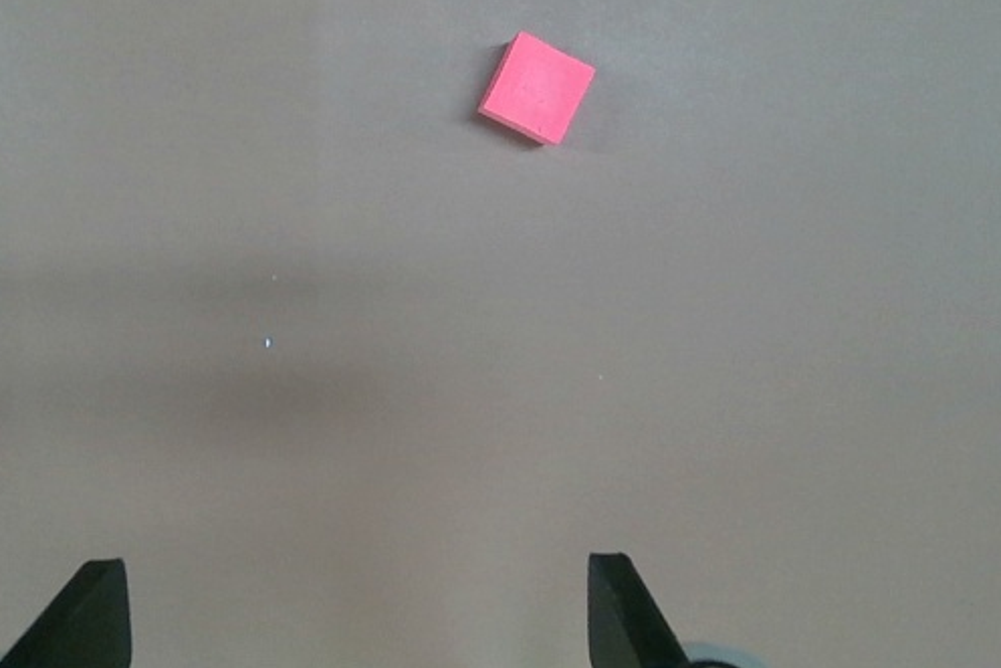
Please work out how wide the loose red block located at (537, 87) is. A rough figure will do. Approximately 0.06 m.
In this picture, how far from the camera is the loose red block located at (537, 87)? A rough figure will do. Roughly 0.55 m.
